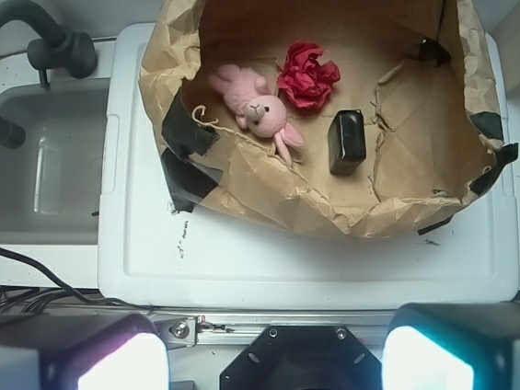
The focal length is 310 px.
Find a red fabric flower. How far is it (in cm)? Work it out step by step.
Position in the image: (306, 82)
Opposite edges: (285, 61), (330, 92)
Size in pixels = sqrt((330 - 285)^2 + (92 - 61)^2) = 55 px
Actual size ≈ 5.3 cm
Distance = focal length * actual size / size in pixels = 310 * 5.3 / 55 = 29.9 cm
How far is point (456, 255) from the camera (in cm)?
28.6
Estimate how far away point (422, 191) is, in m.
0.29
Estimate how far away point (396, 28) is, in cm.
28.7
